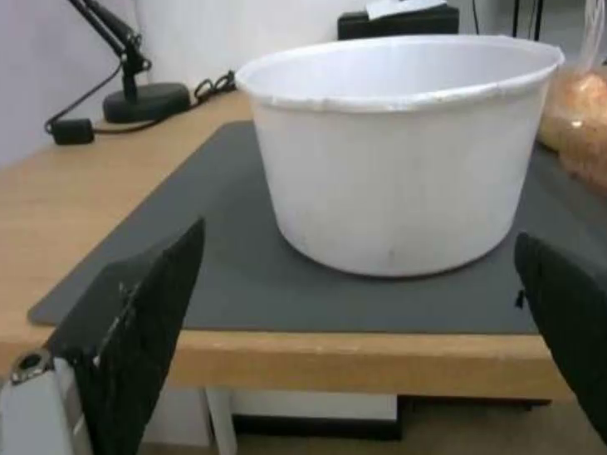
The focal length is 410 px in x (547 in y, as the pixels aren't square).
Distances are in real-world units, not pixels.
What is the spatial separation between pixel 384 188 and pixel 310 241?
0.207ft

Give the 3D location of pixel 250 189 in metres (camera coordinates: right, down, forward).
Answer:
(-0.050, -0.027, 0.396)

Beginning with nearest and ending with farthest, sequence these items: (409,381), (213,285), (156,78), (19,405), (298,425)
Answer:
(19,405), (409,381), (213,285), (156,78), (298,425)

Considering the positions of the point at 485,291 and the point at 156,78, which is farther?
the point at 156,78

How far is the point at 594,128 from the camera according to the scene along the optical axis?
0.360m

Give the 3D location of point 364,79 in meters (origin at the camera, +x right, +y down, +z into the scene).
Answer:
(0.062, -0.113, 0.411)

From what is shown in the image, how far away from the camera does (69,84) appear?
92.0 cm

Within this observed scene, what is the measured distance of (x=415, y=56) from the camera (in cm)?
39.1

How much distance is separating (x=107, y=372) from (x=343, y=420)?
111.7 cm

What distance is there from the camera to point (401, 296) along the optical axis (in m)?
0.247

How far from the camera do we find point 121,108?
65.7 centimetres

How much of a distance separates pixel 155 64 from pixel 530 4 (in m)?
2.395

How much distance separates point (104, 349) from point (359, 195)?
6.67 inches

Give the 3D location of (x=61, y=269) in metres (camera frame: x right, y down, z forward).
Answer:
(-0.185, 0.024, 0.317)

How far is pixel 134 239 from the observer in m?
0.331

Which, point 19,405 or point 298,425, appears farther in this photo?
point 298,425

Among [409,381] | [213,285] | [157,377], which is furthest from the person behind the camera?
[213,285]

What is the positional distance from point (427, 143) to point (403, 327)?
7.9cm

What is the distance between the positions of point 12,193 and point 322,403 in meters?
0.855

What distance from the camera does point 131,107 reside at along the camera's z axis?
0.651 metres

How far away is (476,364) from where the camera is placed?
0.692 ft

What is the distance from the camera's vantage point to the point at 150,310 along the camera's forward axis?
0.098m
